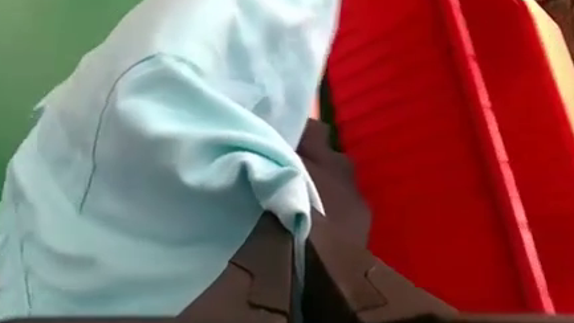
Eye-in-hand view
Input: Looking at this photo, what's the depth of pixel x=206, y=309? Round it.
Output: Pixel x=206, y=309 sits about 0.06 meters away.
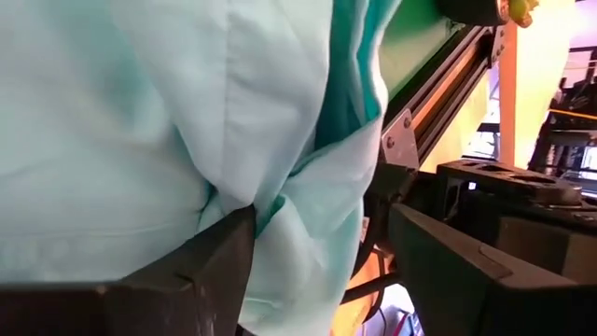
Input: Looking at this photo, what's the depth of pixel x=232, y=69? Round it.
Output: Pixel x=232, y=69 sits about 0.09 meters away.
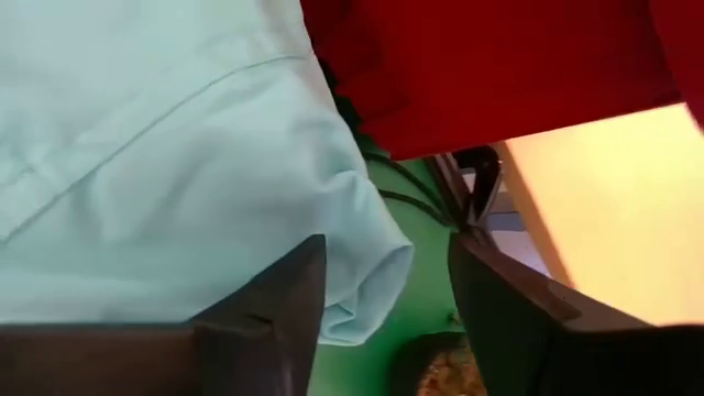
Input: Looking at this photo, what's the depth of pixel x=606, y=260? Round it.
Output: Pixel x=606, y=260 sits about 0.42 meters away.
